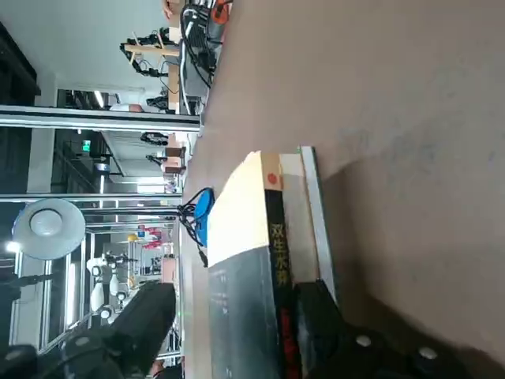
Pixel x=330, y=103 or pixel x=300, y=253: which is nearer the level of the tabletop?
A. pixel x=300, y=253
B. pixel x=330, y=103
B. pixel x=330, y=103

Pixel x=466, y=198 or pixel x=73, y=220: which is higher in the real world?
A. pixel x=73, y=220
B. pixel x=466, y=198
A. pixel x=73, y=220

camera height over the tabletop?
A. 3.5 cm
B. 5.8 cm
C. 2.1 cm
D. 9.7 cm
D. 9.7 cm

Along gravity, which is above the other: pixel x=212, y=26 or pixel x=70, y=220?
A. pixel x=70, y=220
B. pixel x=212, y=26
A. pixel x=70, y=220

